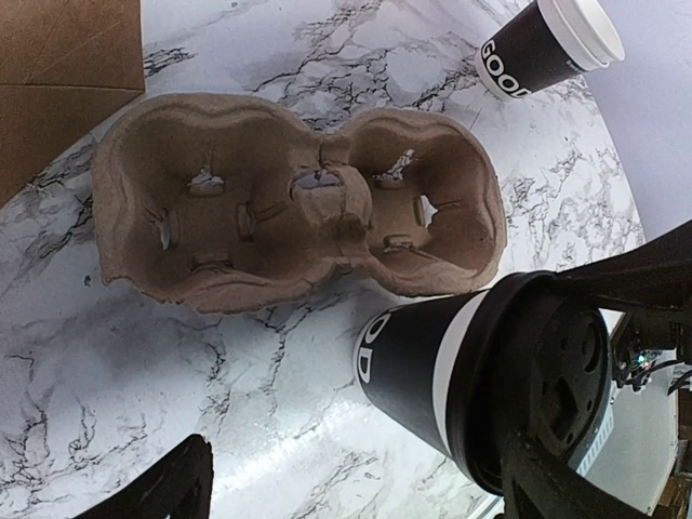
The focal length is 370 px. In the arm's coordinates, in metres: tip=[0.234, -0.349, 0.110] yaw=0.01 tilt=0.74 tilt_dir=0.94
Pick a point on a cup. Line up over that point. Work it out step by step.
Cup: at (556, 40)
Where the gripper would land: (264, 392)
Gap right in the picture ≈ 0.186 m
Gap up in the picture ≈ 0.243 m
Picture right, in the arm's axes = (cos(yaw), sin(yaw)) = (cos(0.01), sin(0.01)) = (1.000, 0.010)
Picture up, in the arm's axes = (-sin(yaw), cos(yaw)) = (-0.010, 1.000)
Move = gap right × picture right + gap up × picture up = 0.186 × (1.000, 0.010) + 0.243 × (-0.010, 1.000) = (0.184, 0.245) m
New position = tip + move = (0.234, -0.349) + (0.184, 0.245) = (0.418, -0.104) m
Distance to move = √(0.184² + 0.245²) = 0.306 m
Lined up before the move (within 0.02 m)? 0.306 ≥ 0.02, so no
